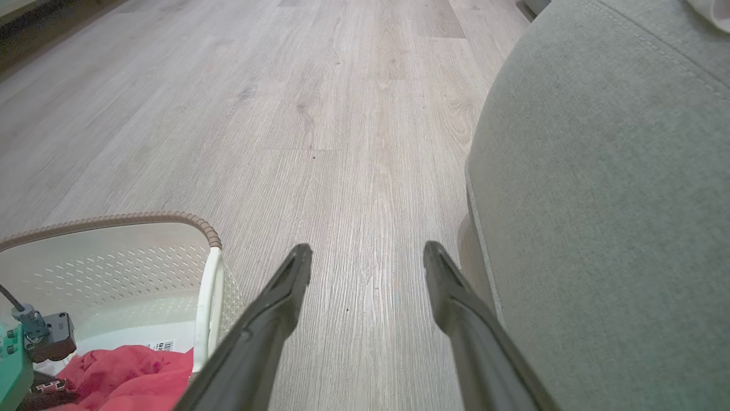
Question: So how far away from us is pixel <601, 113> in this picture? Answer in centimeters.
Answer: 17.3 centimeters

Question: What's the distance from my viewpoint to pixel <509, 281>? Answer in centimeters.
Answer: 26.1 centimeters

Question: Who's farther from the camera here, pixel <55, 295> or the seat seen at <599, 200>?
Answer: pixel <55, 295>

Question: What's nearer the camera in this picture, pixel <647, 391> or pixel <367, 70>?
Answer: pixel <647, 391>

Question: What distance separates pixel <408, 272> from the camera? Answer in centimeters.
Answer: 43.7 centimeters

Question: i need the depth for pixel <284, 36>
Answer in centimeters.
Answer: 102.1 centimeters

